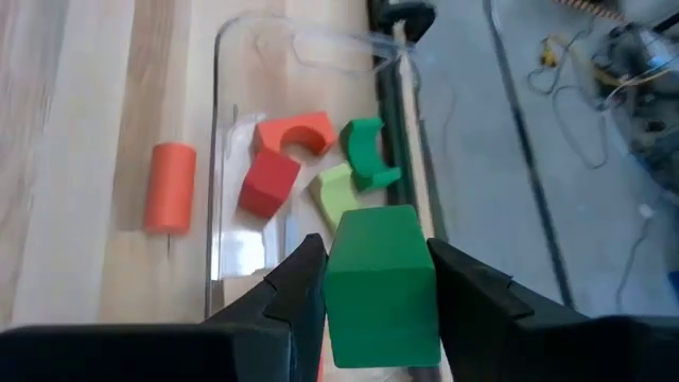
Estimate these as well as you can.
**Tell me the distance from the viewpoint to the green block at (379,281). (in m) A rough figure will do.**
Approximately 0.09 m

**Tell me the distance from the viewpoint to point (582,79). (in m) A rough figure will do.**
Approximately 2.10 m

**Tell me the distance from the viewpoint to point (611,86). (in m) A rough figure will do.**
Approximately 2.12 m

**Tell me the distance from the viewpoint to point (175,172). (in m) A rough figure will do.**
Approximately 0.24 m

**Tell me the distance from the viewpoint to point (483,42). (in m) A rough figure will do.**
Approximately 1.82 m

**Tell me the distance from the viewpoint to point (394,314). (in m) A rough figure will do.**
Approximately 0.09 m

